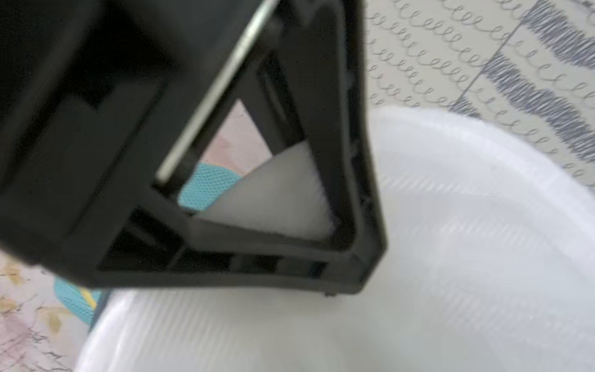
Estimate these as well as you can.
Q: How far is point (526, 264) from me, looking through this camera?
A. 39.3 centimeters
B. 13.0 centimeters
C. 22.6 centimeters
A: B.
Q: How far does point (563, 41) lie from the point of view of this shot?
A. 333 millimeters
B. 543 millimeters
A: B.
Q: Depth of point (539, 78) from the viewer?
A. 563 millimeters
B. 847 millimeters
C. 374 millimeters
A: A.
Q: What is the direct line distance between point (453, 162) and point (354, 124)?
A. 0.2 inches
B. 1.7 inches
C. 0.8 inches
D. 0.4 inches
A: B.
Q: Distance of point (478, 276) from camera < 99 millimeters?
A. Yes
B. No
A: B.
